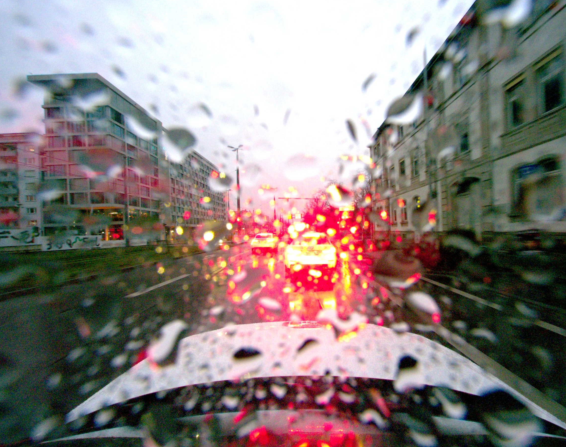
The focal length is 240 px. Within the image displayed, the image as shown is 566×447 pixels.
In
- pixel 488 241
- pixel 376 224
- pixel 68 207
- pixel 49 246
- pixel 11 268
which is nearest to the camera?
pixel 488 241

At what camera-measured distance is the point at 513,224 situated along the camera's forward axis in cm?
1008

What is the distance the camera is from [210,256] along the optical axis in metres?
15.7

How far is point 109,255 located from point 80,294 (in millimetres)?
16776

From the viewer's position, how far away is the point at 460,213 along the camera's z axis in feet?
46.7

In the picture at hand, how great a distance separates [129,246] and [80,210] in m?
35.2

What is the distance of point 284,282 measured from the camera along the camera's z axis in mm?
7537

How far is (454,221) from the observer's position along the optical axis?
1443 cm

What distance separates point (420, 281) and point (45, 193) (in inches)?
2915

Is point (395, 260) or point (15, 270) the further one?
point (15, 270)

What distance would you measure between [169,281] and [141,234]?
54.7 meters

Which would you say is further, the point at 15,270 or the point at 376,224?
the point at 376,224

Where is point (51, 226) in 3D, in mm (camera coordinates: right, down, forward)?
(-53936, 924, 60010)

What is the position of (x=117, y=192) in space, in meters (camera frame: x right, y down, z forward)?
(-36.64, -6.84, 56.26)

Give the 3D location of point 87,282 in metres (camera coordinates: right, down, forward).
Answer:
(-6.42, 1.93, 8.33)

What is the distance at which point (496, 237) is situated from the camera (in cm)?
1097

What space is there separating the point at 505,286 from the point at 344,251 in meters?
4.17

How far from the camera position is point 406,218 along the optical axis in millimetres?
21637

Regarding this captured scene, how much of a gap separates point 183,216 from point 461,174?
80.9 m

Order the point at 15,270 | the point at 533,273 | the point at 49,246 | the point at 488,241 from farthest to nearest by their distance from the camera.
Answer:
the point at 49,246 → the point at 15,270 → the point at 488,241 → the point at 533,273

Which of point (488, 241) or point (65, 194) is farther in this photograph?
point (65, 194)

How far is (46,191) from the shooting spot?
60632 millimetres

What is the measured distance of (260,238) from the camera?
17.8m
